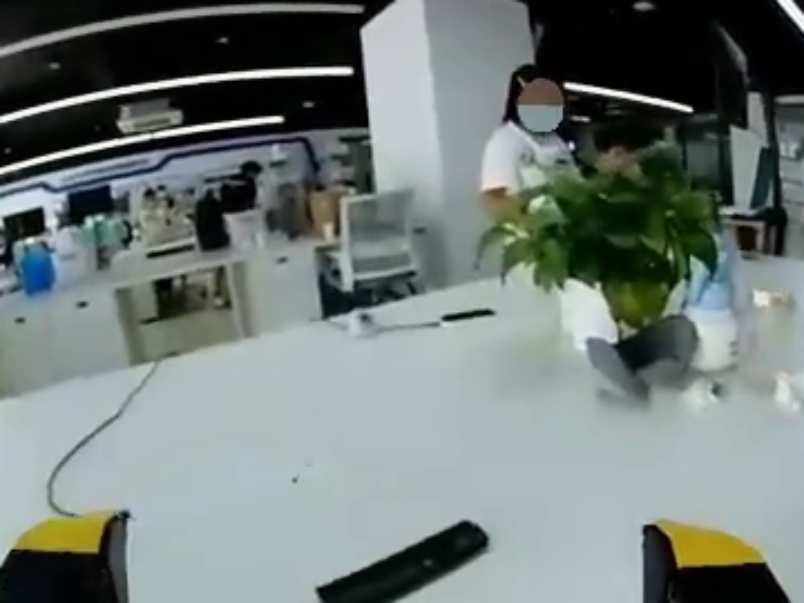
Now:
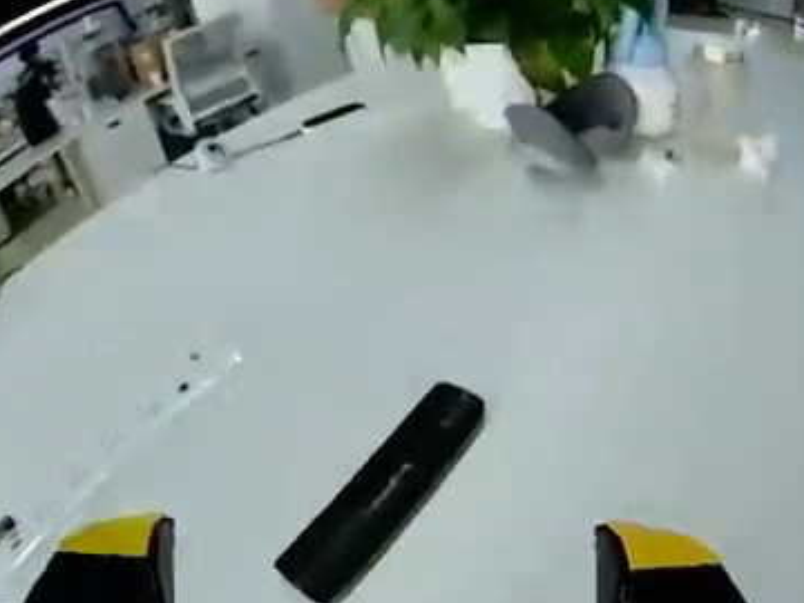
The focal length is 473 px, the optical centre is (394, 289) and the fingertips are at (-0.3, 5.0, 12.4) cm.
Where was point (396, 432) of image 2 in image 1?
[424, 541]
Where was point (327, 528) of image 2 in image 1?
[357, 581]
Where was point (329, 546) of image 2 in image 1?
[356, 590]
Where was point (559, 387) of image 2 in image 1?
[547, 541]
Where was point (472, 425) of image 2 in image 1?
[477, 549]
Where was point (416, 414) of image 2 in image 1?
[442, 534]
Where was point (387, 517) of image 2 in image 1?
[400, 585]
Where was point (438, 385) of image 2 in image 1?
[463, 521]
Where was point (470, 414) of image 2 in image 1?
[477, 542]
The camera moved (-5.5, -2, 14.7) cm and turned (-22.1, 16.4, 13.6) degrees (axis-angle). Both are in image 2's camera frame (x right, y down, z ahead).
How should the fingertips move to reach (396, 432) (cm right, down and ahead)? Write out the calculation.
Match in image 1: (424, 541)
Lens distortion: too large to triangulate
Estimated depth ≈ 26.9 cm
Right of the camera ≈ 0.1 cm
Down from the camera ≈ 8.3 cm
From the fingertips = (right, down, depth) − fingertips = (0.1, 8.3, 26.9) − (-0.3, 5.0, 12.4) = (0.4, 3.3, 14.5) cm
Between the fingers? no
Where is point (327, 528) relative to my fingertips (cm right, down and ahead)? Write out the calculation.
Match in image 1: (357, 581)
Lens distortion: too large to triangulate
Estimated depth ≈ 22.8 cm
Right of the camera ≈ -3.6 cm
Down from the camera ≈ 12.7 cm
From the fingertips = (right, down, depth) − fingertips = (-3.6, 12.7, 22.8) − (-0.3, 5.0, 12.4) = (-3.3, 7.7, 10.4) cm
Between the fingers? no
